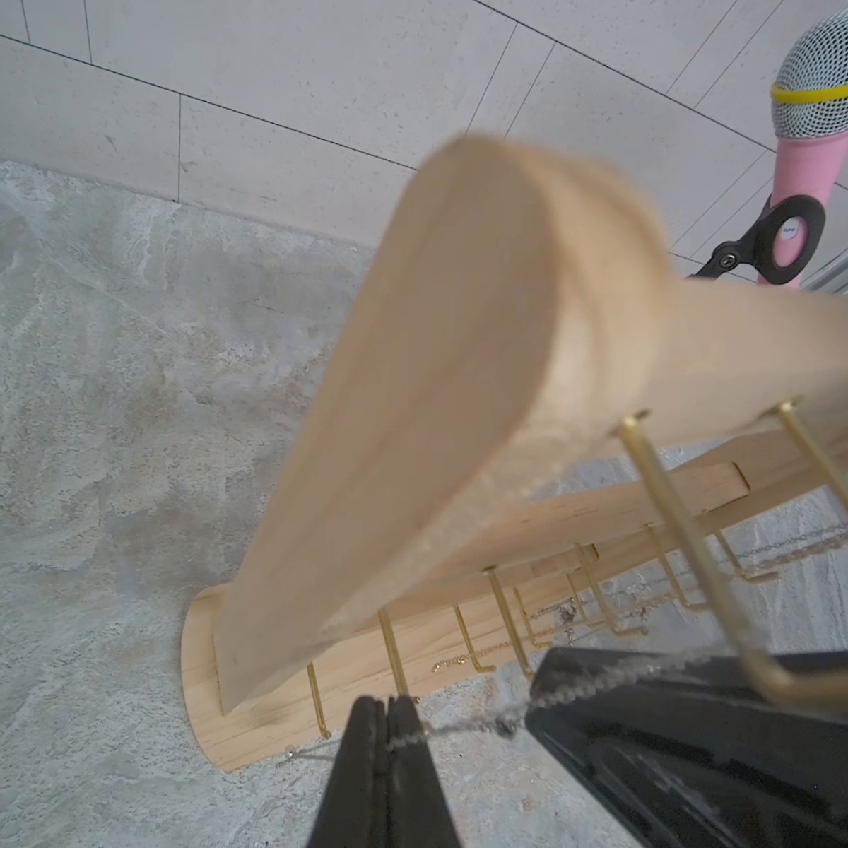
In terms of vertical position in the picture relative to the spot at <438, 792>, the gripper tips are further up.
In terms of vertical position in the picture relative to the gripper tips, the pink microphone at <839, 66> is further up.
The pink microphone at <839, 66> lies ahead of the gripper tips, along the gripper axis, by 23 centimeters.
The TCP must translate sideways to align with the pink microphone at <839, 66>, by 23 centimeters to the right.
